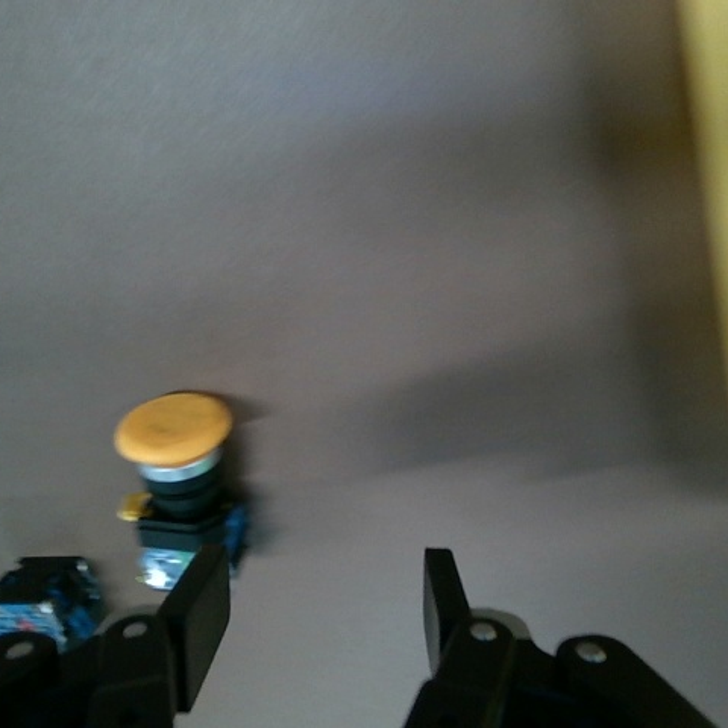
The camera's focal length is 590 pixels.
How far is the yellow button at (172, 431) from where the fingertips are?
78 mm.

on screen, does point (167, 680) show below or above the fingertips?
Below.

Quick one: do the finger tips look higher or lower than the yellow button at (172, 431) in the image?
Lower.

